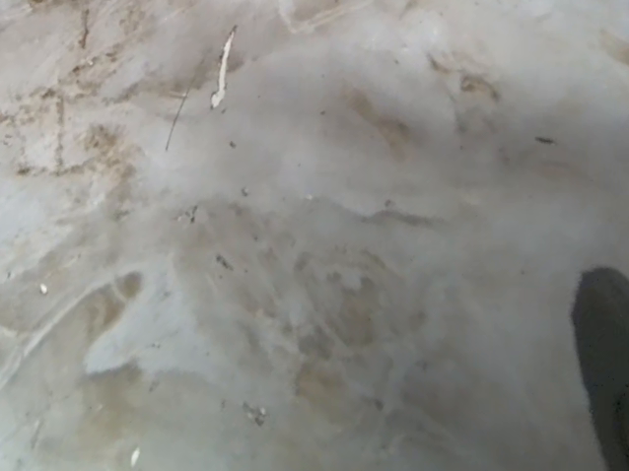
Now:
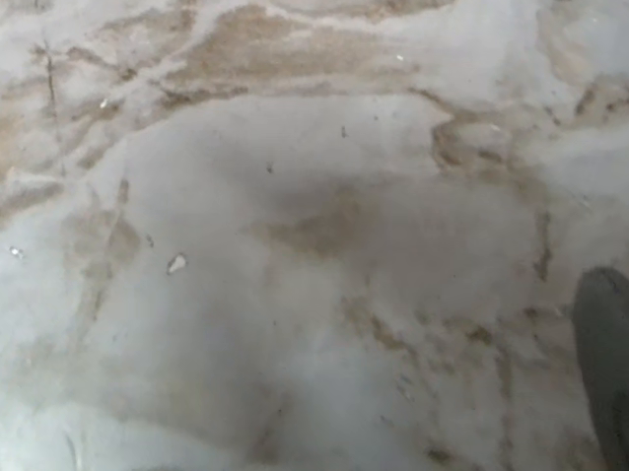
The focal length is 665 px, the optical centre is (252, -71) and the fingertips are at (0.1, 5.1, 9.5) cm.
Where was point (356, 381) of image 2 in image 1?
out of view
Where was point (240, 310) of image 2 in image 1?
out of view
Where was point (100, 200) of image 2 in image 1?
out of view
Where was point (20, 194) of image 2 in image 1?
out of view
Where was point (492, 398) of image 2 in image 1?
[53, 126]
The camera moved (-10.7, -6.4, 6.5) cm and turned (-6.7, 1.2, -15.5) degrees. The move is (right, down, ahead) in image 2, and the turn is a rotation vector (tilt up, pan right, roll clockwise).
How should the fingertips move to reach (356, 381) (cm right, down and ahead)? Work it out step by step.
Same point in image 1: out of view, so can't triangulate
Depth ≈ 12.0 cm
Right of the camera ≈ 1.9 cm
Down from the camera ≈ 7.6 cm
Offset = (right, down, depth) - fingertips = (1.9, 7.6, 12.0) - (0.1, 5.1, 9.5) = (1.8, 2.5, 2.5) cm
Would closing now pinch that exact spot? no
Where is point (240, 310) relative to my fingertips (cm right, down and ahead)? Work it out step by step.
Same point in image 1: out of view, so can't triangulate
Depth ≈ 12.9 cm
Right of the camera ≈ -0.2 cm
Down from the camera ≈ 6.9 cm
Offset = (right, down, depth) - fingertips = (-0.2, 6.9, 12.9) - (0.1, 5.1, 9.5) = (-0.3, 1.8, 3.4) cm
Would closing now pinch that exact spot? no
